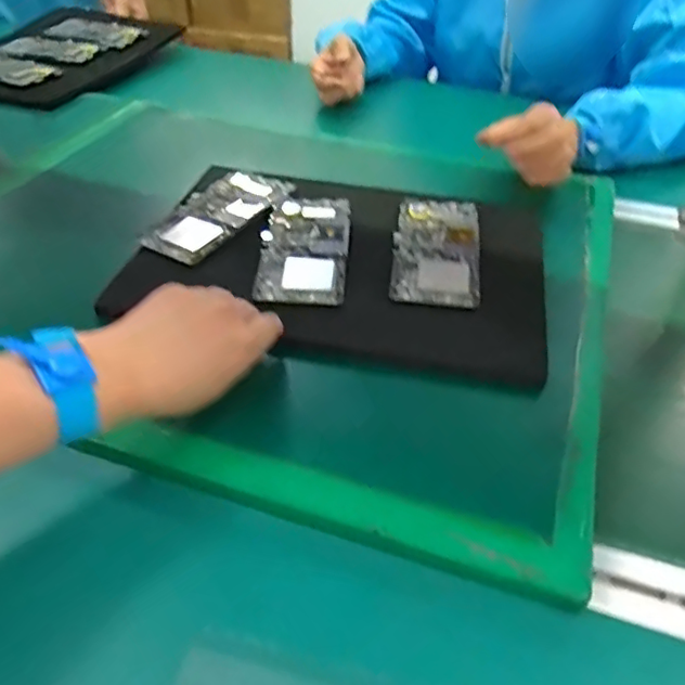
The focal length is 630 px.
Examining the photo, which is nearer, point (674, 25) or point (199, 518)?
point (199, 518)

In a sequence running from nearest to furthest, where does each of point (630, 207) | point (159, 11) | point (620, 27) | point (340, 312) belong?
point (340, 312)
point (630, 207)
point (620, 27)
point (159, 11)

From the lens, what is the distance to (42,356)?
32.4 centimetres

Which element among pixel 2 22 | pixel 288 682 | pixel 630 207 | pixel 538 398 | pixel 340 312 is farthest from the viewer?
pixel 2 22

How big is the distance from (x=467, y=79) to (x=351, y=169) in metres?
0.28

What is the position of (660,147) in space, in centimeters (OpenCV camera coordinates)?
(34.8, -21.3, 68.7)

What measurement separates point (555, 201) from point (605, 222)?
0.06m

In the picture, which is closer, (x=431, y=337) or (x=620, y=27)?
(x=431, y=337)

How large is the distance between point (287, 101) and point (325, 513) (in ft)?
3.16

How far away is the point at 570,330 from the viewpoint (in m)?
0.48

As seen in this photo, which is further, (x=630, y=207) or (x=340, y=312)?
(x=630, y=207)

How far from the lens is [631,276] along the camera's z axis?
0.66 m

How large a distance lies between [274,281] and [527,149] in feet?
0.89

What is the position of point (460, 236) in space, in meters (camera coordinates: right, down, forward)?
(0.103, -0.093, 0.554)

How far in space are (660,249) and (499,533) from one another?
0.43 metres

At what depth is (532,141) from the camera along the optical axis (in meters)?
0.59

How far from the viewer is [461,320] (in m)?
0.49

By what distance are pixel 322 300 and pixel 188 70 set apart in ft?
2.23

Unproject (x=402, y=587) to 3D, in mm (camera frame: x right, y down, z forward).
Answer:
(33, 134, 343)

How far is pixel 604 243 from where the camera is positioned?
0.58 meters

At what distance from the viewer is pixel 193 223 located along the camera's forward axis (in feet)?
1.86

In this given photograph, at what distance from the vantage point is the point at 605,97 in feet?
2.26

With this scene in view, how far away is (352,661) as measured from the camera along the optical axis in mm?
323
